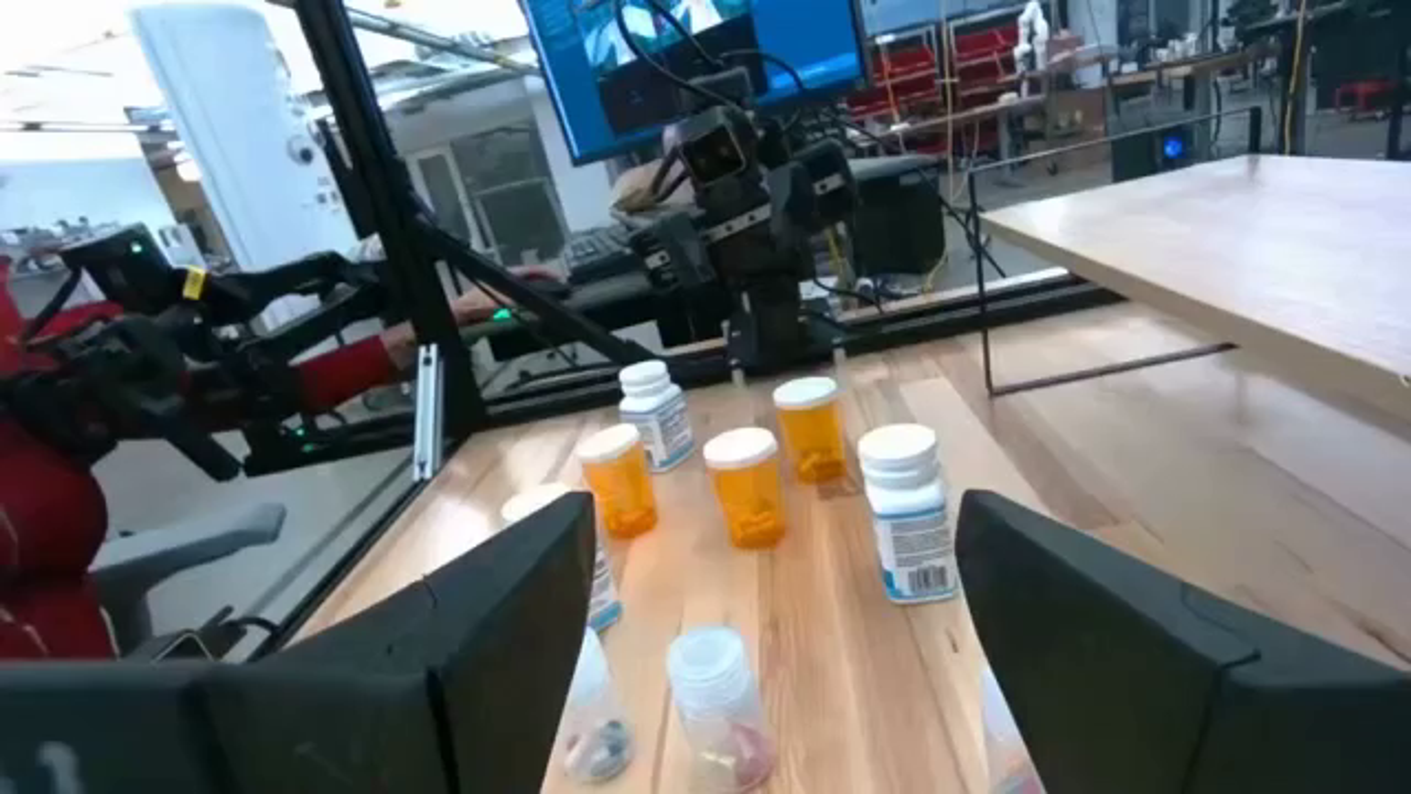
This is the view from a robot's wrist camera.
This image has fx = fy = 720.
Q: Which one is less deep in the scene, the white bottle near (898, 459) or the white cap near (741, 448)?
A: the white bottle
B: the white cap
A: A: the white bottle
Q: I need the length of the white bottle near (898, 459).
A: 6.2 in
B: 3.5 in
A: B: 3.5 in
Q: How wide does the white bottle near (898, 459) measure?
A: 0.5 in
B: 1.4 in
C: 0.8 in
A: B: 1.4 in
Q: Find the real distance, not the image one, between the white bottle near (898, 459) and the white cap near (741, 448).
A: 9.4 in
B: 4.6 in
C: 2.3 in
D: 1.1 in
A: B: 4.6 in
